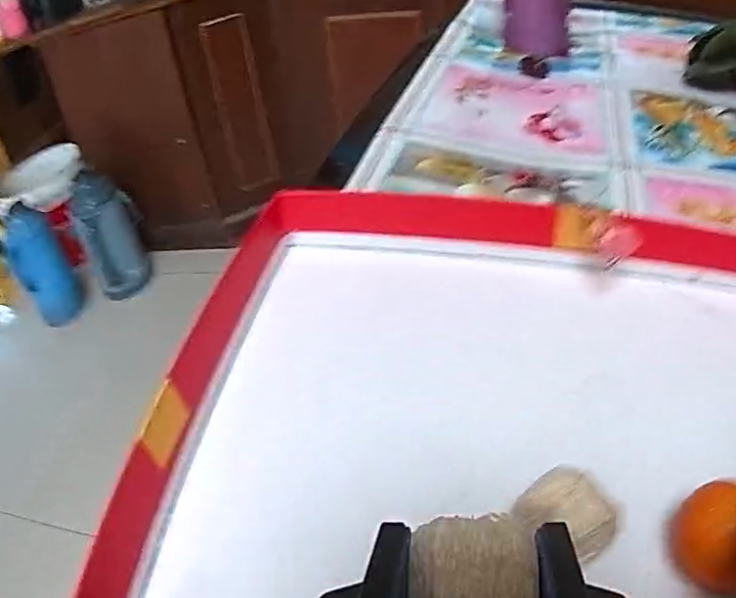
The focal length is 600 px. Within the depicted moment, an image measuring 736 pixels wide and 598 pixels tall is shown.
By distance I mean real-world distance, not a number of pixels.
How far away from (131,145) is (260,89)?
37.0 cm

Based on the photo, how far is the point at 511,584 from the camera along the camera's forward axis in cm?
9.4

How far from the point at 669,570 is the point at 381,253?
17.8 cm

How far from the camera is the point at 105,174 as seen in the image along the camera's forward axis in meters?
1.562

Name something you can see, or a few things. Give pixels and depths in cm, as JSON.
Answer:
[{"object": "orange", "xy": [718, 534], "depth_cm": 12.9}]

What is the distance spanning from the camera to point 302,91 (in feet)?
4.789

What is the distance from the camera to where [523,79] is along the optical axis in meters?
0.452

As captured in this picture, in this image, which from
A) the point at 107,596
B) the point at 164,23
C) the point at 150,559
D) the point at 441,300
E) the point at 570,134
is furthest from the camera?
the point at 164,23

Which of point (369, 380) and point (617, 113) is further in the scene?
point (617, 113)

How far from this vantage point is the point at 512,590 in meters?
0.094

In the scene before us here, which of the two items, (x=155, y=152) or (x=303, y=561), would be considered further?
(x=155, y=152)

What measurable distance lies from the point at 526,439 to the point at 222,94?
4.595ft

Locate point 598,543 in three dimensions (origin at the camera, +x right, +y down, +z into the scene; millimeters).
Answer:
(61, 65, 142)

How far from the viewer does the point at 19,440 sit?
1242 millimetres

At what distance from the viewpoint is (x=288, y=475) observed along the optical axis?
0.189 metres

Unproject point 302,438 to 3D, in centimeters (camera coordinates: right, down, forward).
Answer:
(-2.3, 4.6, 20.0)

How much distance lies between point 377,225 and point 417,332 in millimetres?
61

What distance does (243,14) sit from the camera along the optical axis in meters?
1.305
